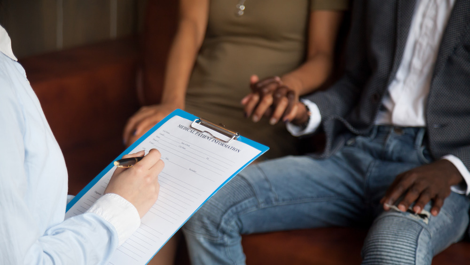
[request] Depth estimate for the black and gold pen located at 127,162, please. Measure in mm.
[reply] Relative to the camera, the black and gold pen located at 127,162 sits at a depth of 1324mm.
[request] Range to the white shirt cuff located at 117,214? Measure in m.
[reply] From where the picture was taken, the white shirt cuff located at 117,214 is about 1.26m away.
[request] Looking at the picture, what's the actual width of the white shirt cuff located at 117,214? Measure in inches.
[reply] The width across the white shirt cuff located at 117,214 works out to 2in.
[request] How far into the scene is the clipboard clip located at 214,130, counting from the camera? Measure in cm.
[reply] Looking through the camera, the clipboard clip located at 214,130 is about 143cm away.
